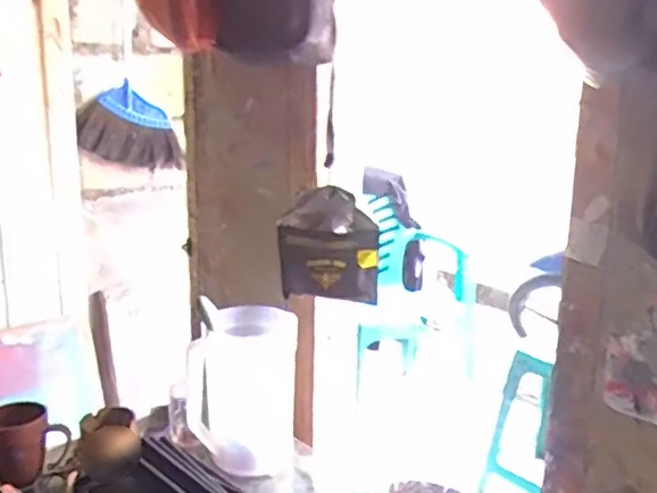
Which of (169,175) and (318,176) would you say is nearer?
(318,176)

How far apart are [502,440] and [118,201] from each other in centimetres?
144.9

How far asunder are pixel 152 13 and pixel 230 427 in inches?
24.12

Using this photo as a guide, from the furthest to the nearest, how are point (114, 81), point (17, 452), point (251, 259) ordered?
1. point (114, 81)
2. point (251, 259)
3. point (17, 452)

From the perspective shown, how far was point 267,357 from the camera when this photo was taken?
3.159 ft

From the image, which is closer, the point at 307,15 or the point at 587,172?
the point at 587,172

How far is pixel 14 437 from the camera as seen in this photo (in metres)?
0.937

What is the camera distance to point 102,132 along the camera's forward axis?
2.169 metres

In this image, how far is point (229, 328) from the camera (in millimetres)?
978

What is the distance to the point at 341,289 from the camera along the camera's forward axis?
0.936 metres

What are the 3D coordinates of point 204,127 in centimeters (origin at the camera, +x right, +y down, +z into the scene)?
(-23.2, -22.2, 123.7)

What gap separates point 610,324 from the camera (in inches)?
26.04

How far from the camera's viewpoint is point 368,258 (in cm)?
93.2

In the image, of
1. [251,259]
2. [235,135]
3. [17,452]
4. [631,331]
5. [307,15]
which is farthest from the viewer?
[251,259]

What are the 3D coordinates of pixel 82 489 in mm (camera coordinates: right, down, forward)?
(-335, 330, 903)

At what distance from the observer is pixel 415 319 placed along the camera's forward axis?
2.750 m

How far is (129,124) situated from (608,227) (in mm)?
1903

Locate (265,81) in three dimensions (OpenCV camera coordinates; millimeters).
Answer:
(-95, -249, 997)

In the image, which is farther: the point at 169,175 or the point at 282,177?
the point at 169,175

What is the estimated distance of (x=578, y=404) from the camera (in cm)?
70.9

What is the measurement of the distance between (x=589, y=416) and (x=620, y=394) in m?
0.052

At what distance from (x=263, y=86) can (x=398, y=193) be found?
190.4 cm

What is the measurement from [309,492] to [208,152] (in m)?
0.655
